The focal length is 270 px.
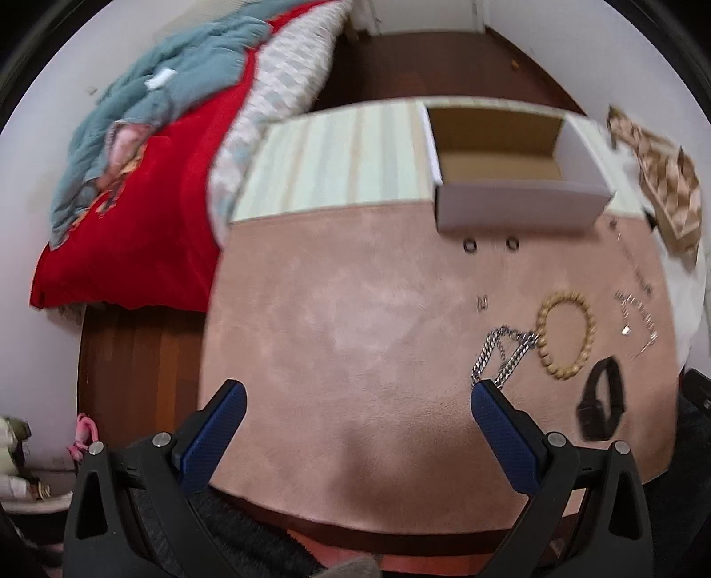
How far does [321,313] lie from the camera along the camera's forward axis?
25.6 centimetres

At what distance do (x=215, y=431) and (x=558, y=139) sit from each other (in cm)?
40.4

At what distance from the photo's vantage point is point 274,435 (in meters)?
0.228

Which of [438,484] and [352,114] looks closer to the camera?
[438,484]

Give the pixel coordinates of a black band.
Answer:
(602, 403)

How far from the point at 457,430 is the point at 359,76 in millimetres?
1635

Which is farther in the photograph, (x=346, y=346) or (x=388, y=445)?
(x=346, y=346)

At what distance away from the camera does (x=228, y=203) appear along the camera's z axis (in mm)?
326

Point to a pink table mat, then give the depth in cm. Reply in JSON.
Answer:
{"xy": [356, 338], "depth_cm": 24.1}

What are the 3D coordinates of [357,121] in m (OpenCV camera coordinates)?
(0.000, -0.262, 0.334)

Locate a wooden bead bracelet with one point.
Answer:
[565,334]

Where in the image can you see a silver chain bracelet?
(505, 356)

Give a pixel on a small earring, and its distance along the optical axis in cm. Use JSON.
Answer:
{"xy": [483, 303], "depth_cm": 22.3}

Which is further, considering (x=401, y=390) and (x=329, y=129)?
(x=329, y=129)

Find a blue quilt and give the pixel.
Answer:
(166, 100)

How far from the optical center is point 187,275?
0.427 metres

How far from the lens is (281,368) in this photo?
9.75 inches

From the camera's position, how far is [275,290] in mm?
275

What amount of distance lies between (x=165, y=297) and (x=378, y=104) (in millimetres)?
591

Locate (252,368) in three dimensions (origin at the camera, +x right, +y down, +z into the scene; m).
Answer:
(-0.106, 0.067, 0.254)

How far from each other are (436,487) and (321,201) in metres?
0.315

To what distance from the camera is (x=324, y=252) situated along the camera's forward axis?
10.84 inches

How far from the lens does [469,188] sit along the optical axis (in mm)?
190
